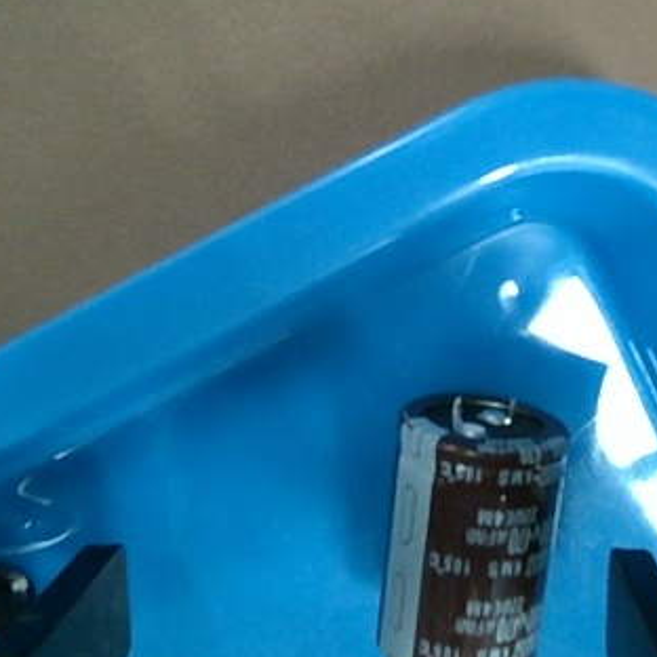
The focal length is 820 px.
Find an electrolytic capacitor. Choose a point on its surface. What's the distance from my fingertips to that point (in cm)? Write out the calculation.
Where the fingertips would meet: pixel (368, 593), depth ≈ 16.4 cm
Electrolytic capacitor: pixel (481, 460), depth ≈ 13.3 cm
Ahead = object depth − fingertip depth = 13.3 − 16.4 = -3.1 cm
Right of the fingertips ≈ 2.0 cm
Down from the fingertips ≈ -3.4 cm
Total distance = √(ahead² + right² + down²) = √((-3.1)² + 2.0² + (-3.4)²) = 5.0 cm
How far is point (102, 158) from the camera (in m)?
0.15
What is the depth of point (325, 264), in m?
0.12
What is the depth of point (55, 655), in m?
0.12
